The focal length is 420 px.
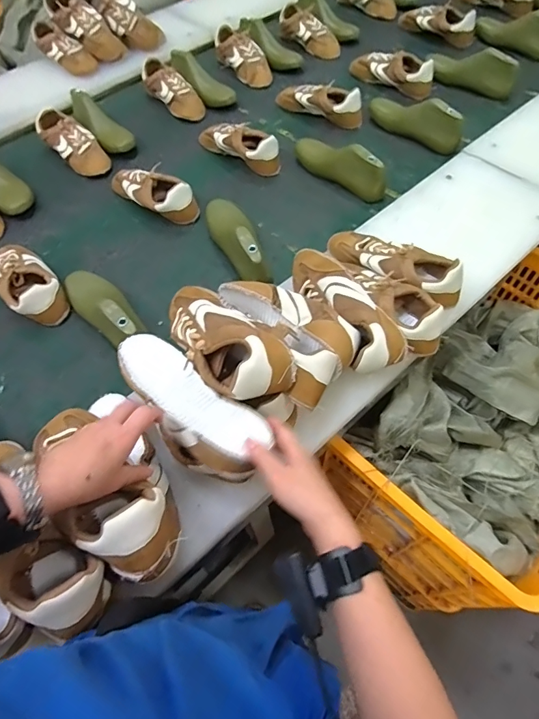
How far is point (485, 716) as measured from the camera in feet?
3.61

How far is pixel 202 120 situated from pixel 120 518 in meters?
1.02

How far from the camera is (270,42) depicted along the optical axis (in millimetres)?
1161

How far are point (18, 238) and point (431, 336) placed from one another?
83.7 cm

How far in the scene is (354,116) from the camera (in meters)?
1.00

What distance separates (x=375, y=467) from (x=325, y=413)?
0.581 feet

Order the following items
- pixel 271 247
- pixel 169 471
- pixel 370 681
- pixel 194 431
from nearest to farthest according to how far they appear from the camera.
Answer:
pixel 370 681, pixel 194 431, pixel 169 471, pixel 271 247

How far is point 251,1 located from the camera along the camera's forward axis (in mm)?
1457

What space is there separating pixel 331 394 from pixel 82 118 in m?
0.93

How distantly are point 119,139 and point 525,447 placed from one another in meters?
1.09

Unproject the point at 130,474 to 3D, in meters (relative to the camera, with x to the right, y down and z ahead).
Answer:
(-0.140, 0.116, 0.425)

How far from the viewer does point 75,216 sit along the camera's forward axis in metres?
0.92

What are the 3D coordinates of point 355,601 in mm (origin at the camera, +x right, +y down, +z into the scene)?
(70, 198, 345)

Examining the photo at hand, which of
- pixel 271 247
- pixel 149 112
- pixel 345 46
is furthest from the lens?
pixel 345 46

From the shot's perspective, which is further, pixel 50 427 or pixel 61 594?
pixel 50 427

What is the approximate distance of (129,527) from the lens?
15.73 inches

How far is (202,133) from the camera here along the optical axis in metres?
1.01

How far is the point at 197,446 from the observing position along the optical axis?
0.47 metres

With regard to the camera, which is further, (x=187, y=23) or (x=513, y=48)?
(x=187, y=23)

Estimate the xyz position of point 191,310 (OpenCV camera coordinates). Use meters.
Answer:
(-0.101, -0.063, 0.544)

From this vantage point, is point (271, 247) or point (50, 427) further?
point (271, 247)

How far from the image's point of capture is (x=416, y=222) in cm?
76.0

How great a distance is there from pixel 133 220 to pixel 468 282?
2.210 ft
